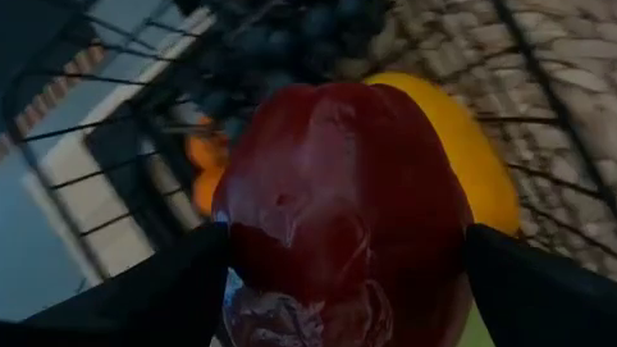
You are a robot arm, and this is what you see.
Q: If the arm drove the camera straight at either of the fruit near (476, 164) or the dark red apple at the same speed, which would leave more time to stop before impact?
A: the fruit
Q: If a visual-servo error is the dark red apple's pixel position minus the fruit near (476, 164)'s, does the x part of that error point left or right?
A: left
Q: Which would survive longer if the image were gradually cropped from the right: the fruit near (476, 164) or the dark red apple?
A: the dark red apple
